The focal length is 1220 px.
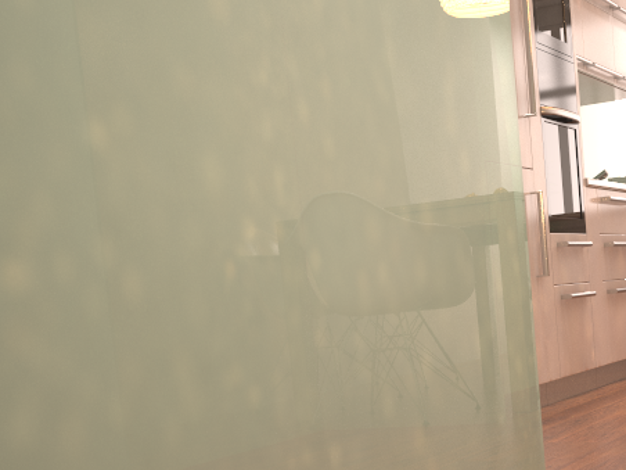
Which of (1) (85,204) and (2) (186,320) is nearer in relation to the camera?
(1) (85,204)

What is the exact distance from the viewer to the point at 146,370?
1197 millimetres

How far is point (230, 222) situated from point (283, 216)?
110mm

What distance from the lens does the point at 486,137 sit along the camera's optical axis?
79.5 inches

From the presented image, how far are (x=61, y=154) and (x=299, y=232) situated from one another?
403 millimetres

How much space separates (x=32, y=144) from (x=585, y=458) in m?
2.33

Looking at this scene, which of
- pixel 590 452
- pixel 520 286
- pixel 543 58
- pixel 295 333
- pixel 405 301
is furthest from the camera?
pixel 543 58

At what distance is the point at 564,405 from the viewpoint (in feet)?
15.1

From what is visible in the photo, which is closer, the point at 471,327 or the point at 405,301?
the point at 405,301

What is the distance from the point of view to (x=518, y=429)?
2024 millimetres

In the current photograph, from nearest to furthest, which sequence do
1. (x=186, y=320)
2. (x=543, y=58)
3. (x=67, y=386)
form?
(x=67, y=386) → (x=186, y=320) → (x=543, y=58)

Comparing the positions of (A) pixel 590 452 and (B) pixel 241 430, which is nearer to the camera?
(B) pixel 241 430

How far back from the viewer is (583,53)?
21.1ft

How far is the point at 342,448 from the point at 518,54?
337 centimetres

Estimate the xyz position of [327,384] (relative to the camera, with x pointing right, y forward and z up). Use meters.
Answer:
(0.02, 1.49, -0.18)

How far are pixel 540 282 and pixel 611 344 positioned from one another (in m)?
0.92

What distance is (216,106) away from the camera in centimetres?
136

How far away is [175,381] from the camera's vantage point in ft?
4.04

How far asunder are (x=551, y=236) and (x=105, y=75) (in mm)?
3785

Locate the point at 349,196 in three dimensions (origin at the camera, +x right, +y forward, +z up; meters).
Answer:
(0.05, 1.59, 0.05)

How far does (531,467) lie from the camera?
2.06m

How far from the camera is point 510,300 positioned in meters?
2.04

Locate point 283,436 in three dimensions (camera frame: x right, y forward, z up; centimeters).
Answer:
(-4, 139, -23)
